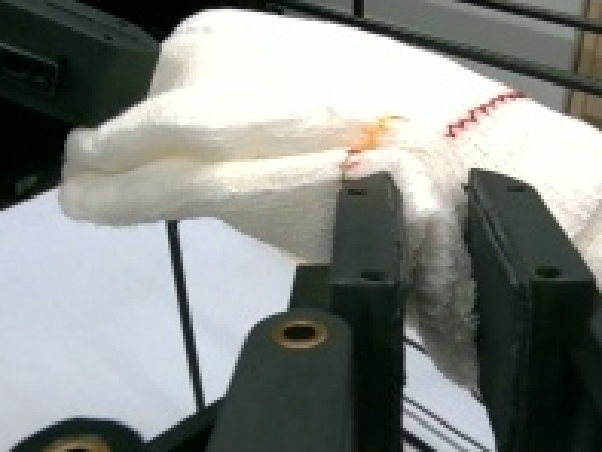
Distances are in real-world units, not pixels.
the spot at pixel <22, 236> / the spot at pixel <90, 322> distance ... 5.3 inches
depth of the spot at pixel <420, 160> ... 4.3 inches
range the spot at pixel <273, 282> to the spot at pixel <215, 364> ... 3.5 inches
the spot at pixel <53, 371> distance to camera ... 18.0 inches
the spot at pixel <22, 236> camera range ... 22.9 inches
the spot at pixel <273, 282> depth estimate ... 20.4 inches
